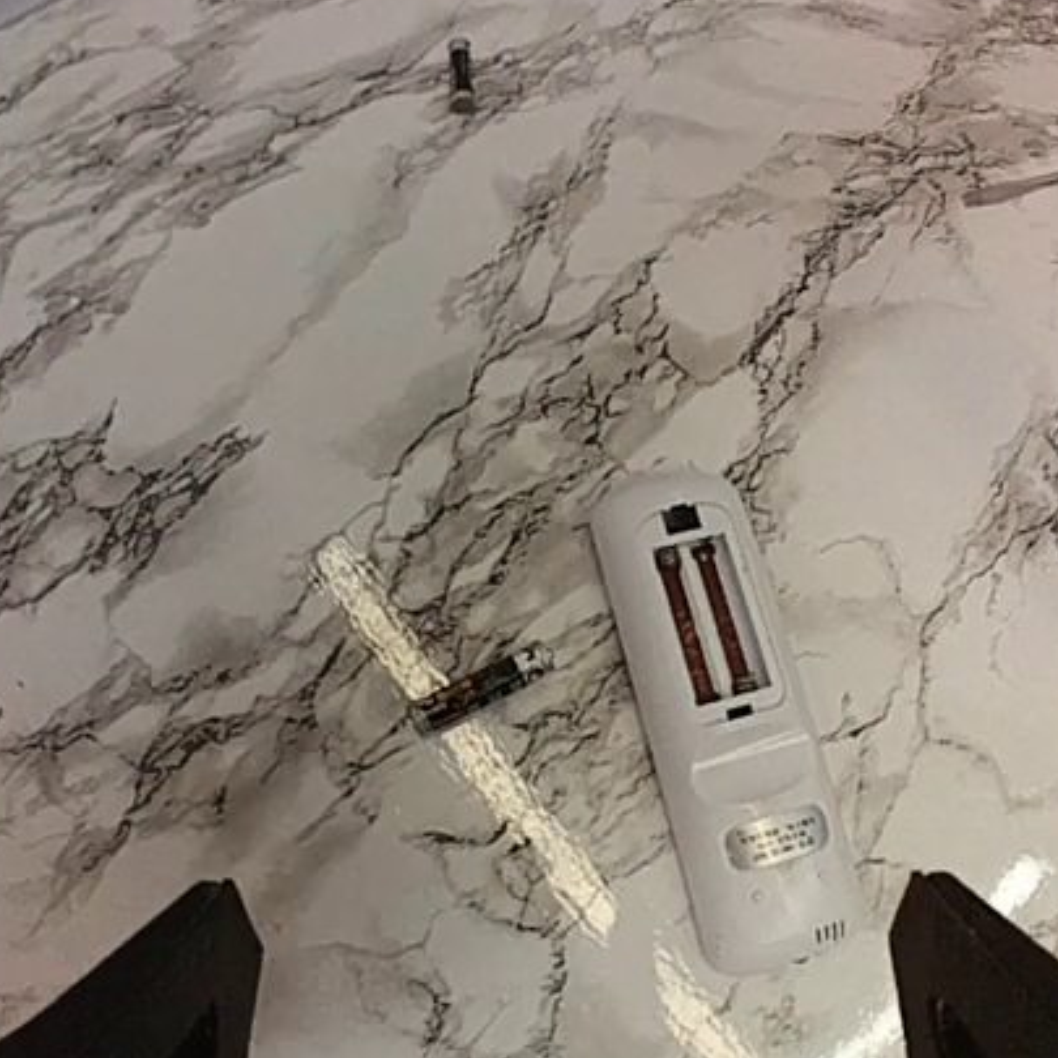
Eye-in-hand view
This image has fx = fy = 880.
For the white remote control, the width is 43 millimeters.
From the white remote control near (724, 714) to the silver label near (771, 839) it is 35 millimeters.
